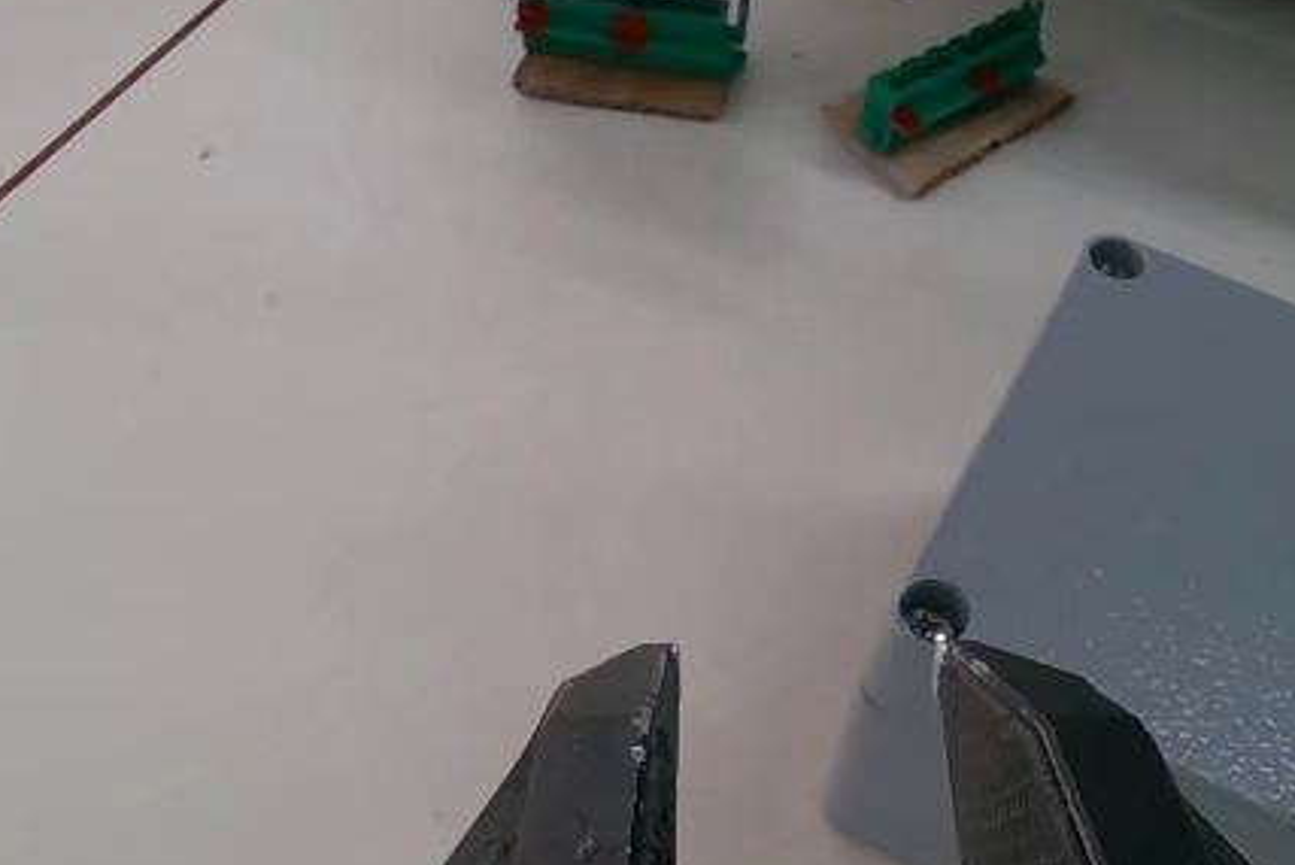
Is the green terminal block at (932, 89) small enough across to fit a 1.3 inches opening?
Yes.

